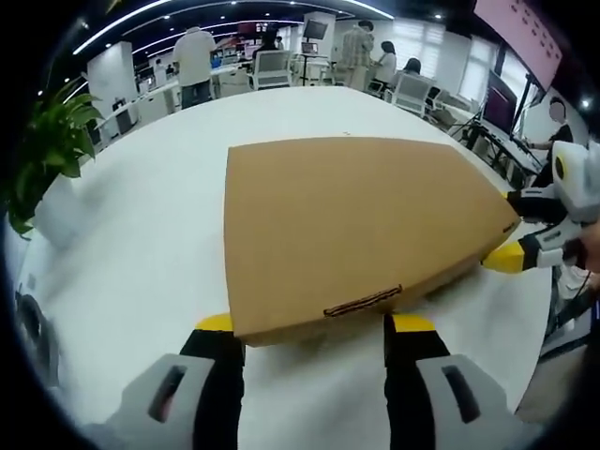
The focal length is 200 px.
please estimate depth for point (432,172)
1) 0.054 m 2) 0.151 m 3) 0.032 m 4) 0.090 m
2) 0.151 m
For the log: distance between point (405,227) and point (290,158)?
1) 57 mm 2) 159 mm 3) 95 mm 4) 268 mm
3) 95 mm
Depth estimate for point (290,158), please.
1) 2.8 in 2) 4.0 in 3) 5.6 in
3) 5.6 in
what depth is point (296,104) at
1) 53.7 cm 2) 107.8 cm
1) 53.7 cm
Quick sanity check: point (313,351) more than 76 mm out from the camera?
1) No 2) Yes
2) Yes
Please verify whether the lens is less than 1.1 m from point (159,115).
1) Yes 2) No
2) No
